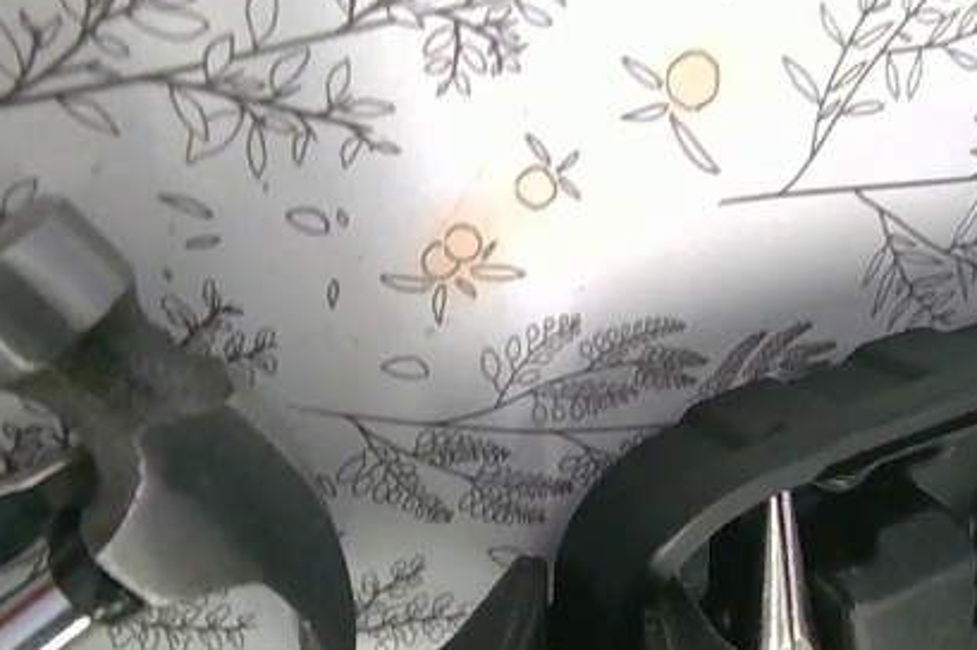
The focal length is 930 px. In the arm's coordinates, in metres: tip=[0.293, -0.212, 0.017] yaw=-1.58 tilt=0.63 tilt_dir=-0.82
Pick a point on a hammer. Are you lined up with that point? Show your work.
Hammer: pixel (201, 507)
Where the gripper would land if it went straight down: (569, 554)
Error right in the image ≈ -0.054 m
Error up in the image ≈ 0.032 m
Image right, in the arm's axes = (cos(yaw), sin(yaw)) = (cos(-1.58), sin(-1.58)) = (-0.009, -1.000)
Image up, in the arm's axes = (-sin(yaw), cos(yaw)) = (1.000, -0.009)
Move = error right · image right + error up · image up = -0.054 · (-0.009, -1.000) + 0.032 · (1.000, -0.009) = (0.032, 0.054) m
Target = tip + move = (0.293, -0.212) + (0.032, 0.054) = (0.325, -0.158) m
Length of the move = √(0.032² + 0.054²) = 0.063 m
Lined up (within 0.02 m)? 0.063 ≥ 0.02, so no
